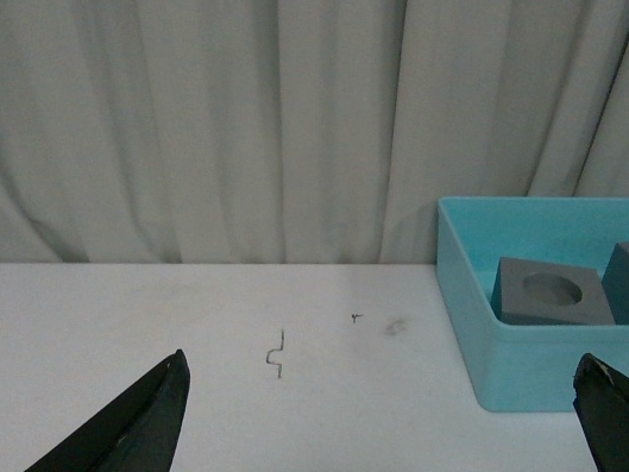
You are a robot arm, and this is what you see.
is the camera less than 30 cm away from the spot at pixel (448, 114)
no
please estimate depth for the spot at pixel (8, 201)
The camera is 57.2 cm from the spot at pixel (8, 201).
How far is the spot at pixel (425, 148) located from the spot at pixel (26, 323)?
About 47.6 cm, straight-line.
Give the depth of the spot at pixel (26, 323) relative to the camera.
52.4 cm from the camera.
